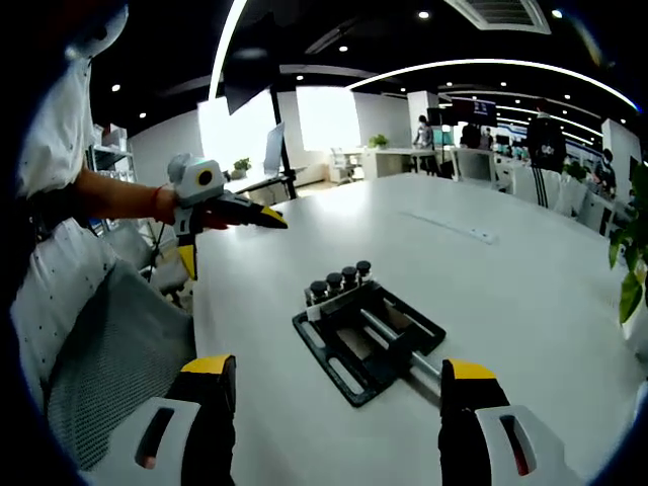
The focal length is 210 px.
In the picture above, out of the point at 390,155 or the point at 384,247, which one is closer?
the point at 384,247

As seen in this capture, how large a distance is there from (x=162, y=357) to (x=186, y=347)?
5.7cm

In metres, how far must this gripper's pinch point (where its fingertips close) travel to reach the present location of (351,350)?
0.089

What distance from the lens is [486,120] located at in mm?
1783

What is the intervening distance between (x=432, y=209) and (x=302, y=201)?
0.493 metres

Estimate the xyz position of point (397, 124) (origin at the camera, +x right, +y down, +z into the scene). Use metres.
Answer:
(1.916, -4.039, 5.308)

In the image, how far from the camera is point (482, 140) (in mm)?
1347

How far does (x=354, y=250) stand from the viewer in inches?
17.28

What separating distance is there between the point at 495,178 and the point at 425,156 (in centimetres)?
257.3

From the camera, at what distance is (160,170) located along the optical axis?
2.937m

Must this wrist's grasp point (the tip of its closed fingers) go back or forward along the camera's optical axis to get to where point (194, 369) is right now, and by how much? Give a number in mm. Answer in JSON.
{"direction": "back", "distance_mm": 50}

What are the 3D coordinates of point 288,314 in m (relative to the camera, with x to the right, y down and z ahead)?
(-0.066, 0.080, 0.301)

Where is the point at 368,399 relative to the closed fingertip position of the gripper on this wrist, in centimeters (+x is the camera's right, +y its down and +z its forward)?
(2.9, 7.3, 4.8)

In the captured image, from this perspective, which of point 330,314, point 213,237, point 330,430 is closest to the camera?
point 330,430

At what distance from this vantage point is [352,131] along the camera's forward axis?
479.4cm

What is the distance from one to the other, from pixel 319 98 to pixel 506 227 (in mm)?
5288

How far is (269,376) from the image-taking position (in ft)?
0.696

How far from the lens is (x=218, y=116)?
314.5 centimetres

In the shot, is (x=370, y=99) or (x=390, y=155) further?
(x=370, y=99)

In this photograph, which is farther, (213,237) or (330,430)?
(213,237)

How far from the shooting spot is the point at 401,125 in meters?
5.392

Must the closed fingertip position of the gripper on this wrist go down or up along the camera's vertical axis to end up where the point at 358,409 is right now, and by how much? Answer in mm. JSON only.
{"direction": "down", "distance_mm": 83}

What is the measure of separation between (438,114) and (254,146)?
3615 mm

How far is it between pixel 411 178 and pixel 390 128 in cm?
554.9

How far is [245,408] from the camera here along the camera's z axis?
0.174m

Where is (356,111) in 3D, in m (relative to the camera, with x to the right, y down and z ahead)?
(0.618, -3.851, 4.648)

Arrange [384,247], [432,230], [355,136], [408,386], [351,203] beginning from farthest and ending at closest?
[355,136], [351,203], [432,230], [384,247], [408,386]
